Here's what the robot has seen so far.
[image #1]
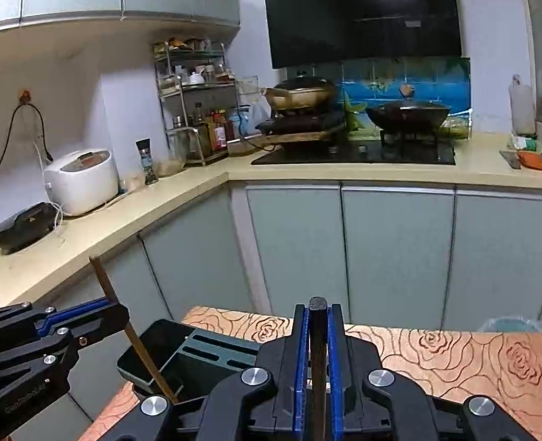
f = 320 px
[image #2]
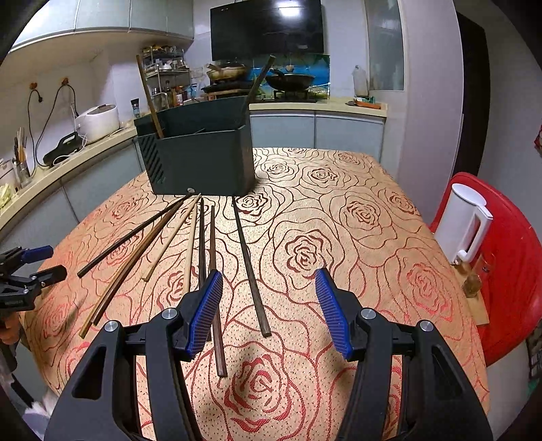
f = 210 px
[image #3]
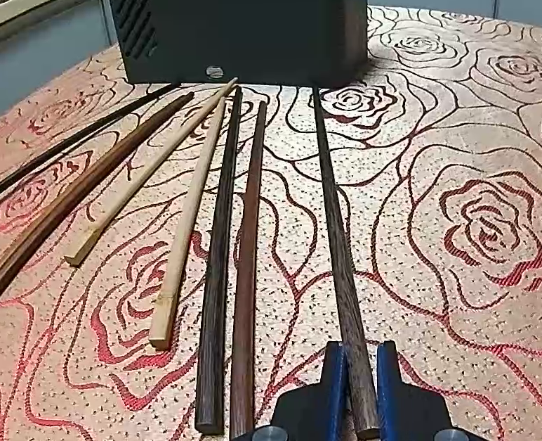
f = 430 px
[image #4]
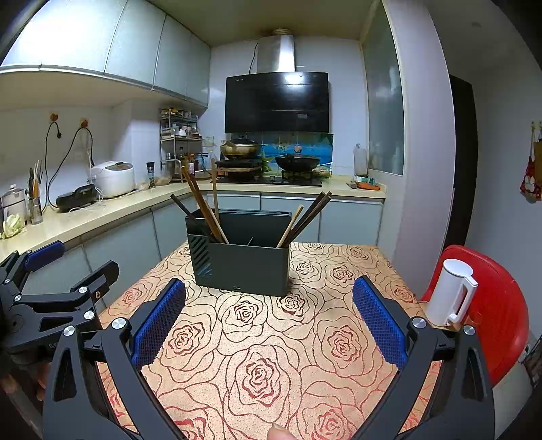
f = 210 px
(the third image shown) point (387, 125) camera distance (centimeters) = 24
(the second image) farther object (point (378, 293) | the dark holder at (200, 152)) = dark holder at (200, 152)
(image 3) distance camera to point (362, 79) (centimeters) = 31
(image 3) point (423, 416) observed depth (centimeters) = 8
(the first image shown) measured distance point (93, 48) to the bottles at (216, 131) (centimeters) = 72
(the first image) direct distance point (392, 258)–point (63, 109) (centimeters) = 149
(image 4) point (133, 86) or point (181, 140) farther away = point (181, 140)
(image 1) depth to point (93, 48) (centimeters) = 102
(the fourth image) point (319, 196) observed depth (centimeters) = 32
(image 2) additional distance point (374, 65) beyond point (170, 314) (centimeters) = 91
